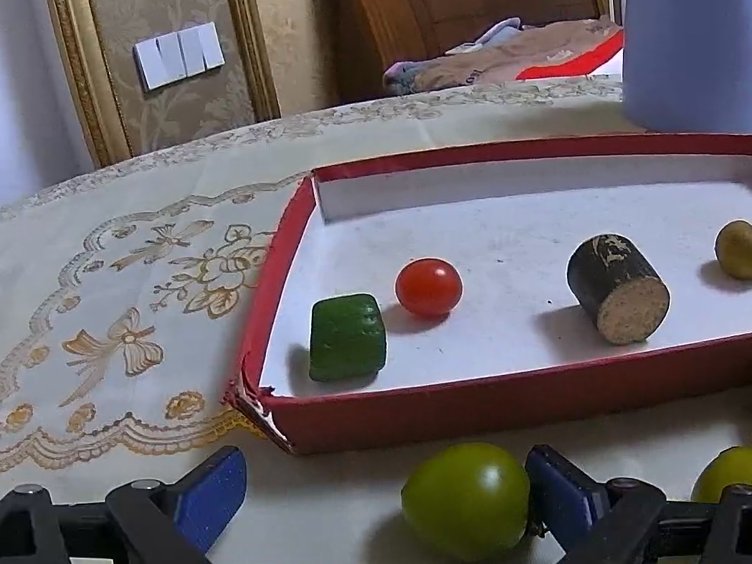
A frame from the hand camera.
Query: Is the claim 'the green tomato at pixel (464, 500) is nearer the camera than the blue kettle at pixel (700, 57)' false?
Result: no
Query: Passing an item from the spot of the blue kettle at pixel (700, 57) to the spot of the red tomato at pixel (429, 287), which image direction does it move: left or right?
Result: left
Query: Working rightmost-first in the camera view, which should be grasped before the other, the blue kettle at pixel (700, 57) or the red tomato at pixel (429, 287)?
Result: the blue kettle
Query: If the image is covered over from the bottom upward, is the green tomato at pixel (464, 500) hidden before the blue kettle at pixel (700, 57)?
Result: yes
